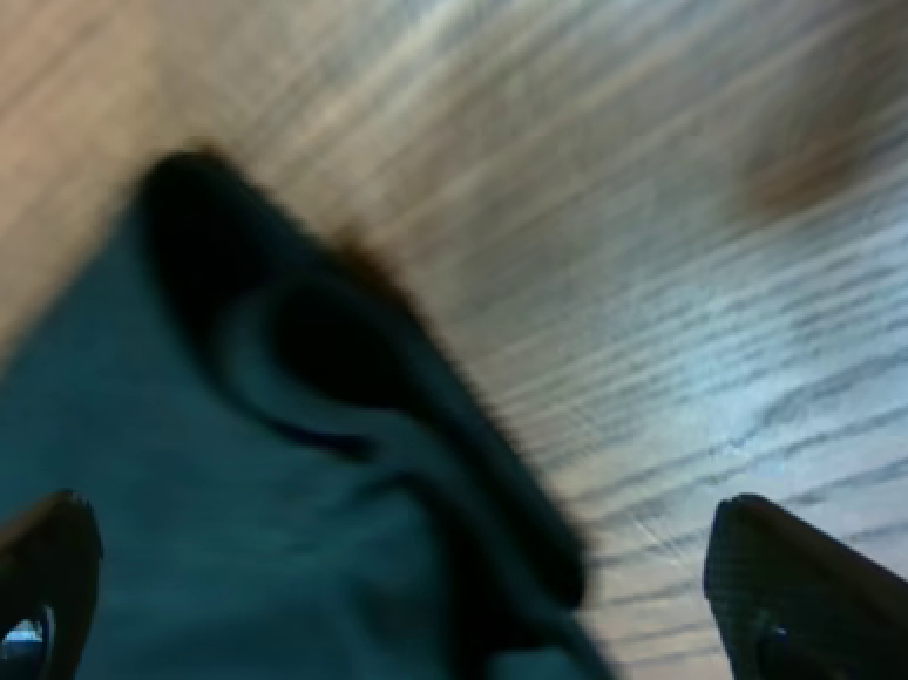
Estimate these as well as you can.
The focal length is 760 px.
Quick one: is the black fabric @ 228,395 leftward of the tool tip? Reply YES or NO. YES
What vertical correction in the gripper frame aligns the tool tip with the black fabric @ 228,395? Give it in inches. 1.4 in down
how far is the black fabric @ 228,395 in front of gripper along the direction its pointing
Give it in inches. 3.2 in
